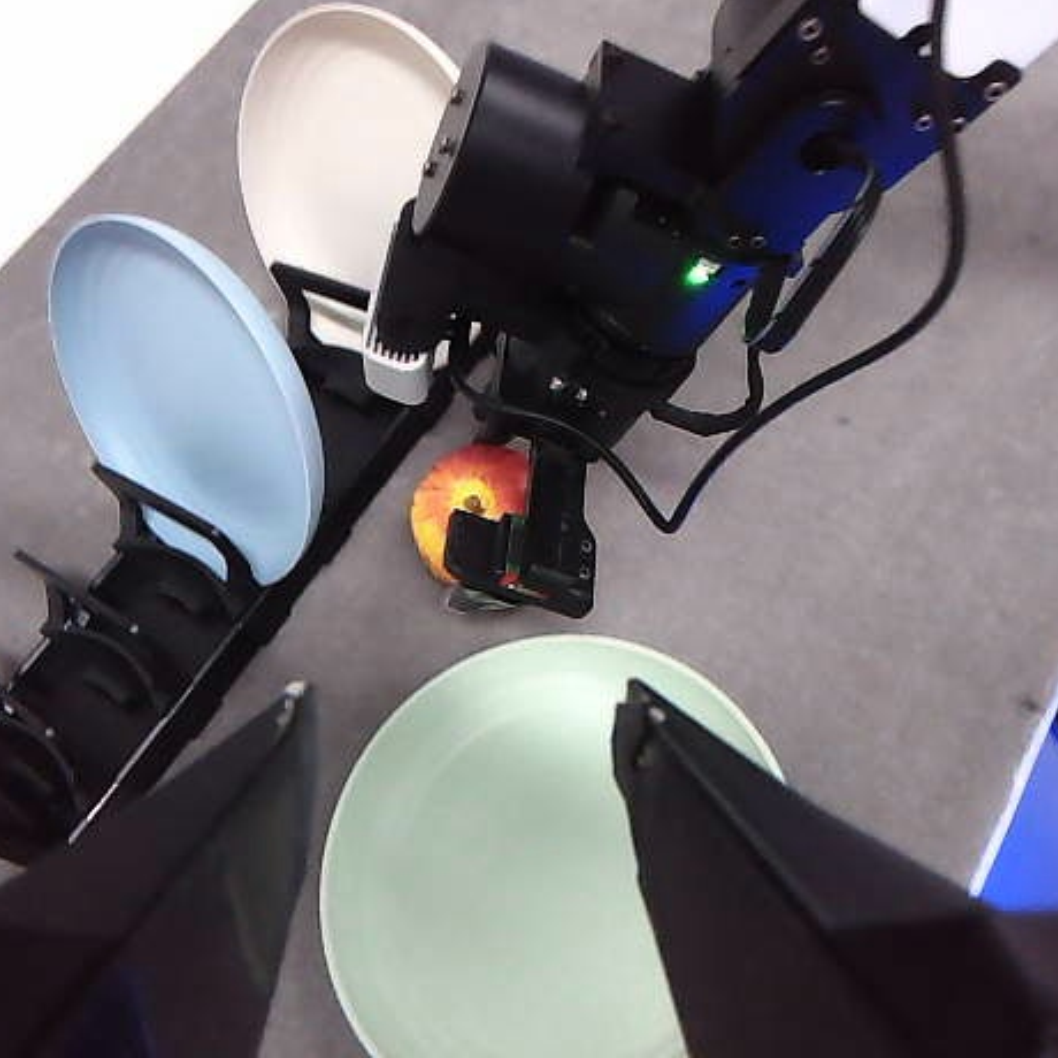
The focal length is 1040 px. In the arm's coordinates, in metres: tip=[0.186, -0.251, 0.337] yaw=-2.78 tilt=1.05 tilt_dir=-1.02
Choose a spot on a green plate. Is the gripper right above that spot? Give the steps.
Green plate: pixel (532, 854)
Where the gripper would land: below the image
Error right in the image ≈ -0.080 m
Error up in the image ≈ 0.101 m
Image right, in the arm's axes = (cos(yaw), sin(yaw)) = (cos(-2.78), sin(-2.78)) = (-0.935, -0.354)
Image up, in the arm's axes = (-sin(yaw), cos(yaw)) = (0.354, -0.935)
Move = error right · image right + error up · image up = -0.080 · (-0.935, -0.354) + 0.101 · (0.354, -0.935) = (0.111, -0.066) m
Goal = tip + move = (0.186, -0.251) + (0.111, -0.066) = (0.297, -0.317) m
Distance to move = √(0.111² + (-0.066)²) = 0.129 m
Lined up (within 0.02 m)? 0.129 ≥ 0.02, so no
